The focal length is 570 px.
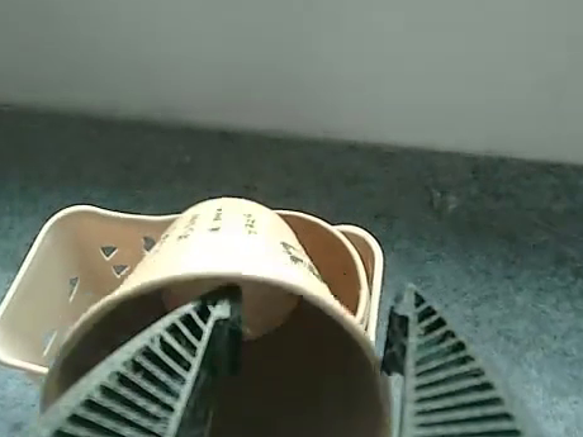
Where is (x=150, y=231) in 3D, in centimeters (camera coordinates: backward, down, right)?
(-25.8, 0.6, -6.4)

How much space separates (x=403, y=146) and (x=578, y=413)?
0.755 ft

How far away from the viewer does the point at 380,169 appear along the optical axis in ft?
1.501

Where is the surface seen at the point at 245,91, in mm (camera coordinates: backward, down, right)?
(-474, -106, -39)

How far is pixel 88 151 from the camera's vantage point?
1.698 ft

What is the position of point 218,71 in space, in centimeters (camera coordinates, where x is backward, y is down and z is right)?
(-46.5, -12.1, -6.0)

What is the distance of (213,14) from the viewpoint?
1.387ft

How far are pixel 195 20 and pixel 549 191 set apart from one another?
0.292 meters

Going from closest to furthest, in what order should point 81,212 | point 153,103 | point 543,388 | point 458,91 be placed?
1. point 81,212
2. point 543,388
3. point 458,91
4. point 153,103

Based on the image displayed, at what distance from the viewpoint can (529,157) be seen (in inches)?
17.52

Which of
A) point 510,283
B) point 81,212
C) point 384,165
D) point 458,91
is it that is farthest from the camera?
point 384,165

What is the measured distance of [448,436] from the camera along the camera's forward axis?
0.087 meters

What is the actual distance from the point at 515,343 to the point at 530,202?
11.4 centimetres

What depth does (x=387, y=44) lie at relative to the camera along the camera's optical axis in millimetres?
402

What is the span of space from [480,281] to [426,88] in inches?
5.72

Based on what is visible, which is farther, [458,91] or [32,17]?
[32,17]

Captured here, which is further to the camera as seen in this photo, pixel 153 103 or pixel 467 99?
pixel 153 103

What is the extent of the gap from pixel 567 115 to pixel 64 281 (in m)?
0.347

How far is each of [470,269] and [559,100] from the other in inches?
5.24

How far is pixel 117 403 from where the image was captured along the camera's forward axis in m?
0.091

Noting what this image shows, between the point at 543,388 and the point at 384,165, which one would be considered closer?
the point at 543,388

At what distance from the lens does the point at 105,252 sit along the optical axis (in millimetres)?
280

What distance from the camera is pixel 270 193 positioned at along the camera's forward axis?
0.457m
